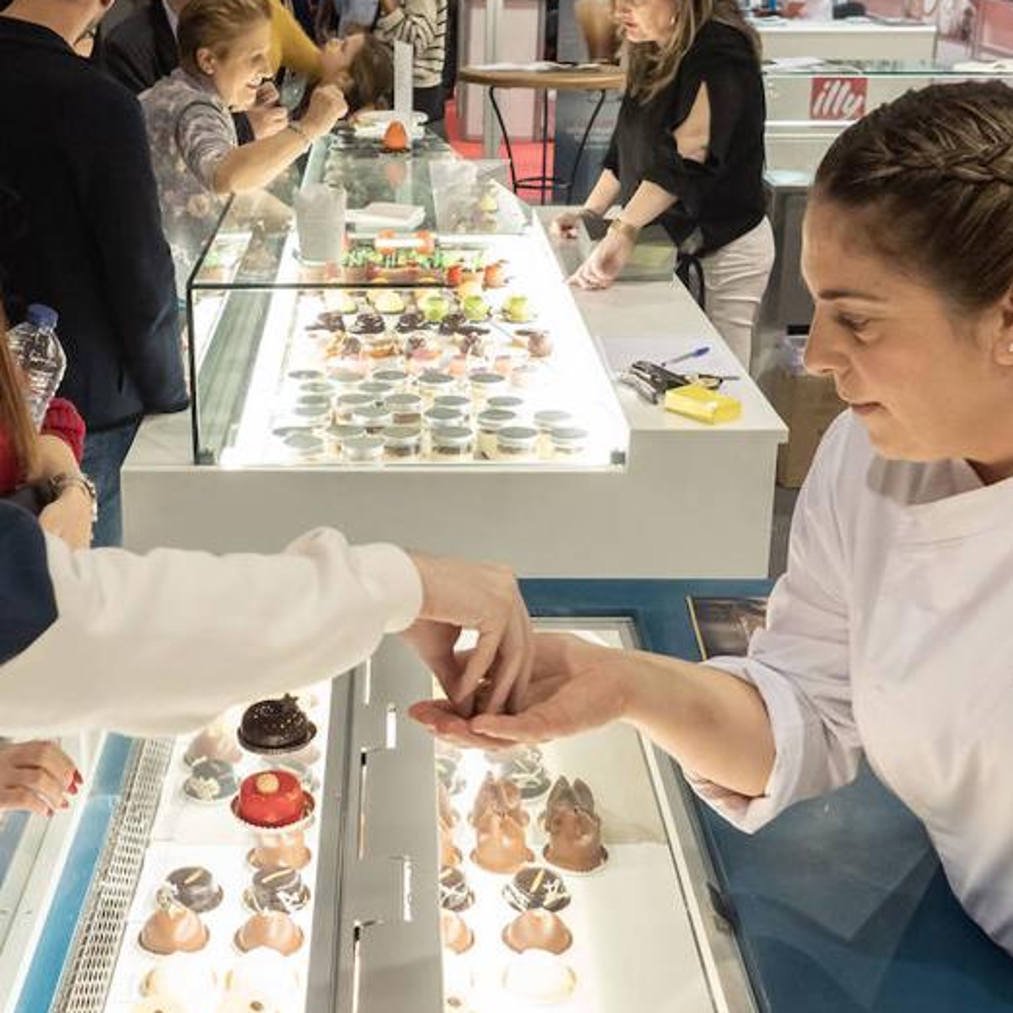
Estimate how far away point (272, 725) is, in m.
1.932
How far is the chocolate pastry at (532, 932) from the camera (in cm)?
169.0
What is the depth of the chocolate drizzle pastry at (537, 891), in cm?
174.0
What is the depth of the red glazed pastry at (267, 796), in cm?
182.7
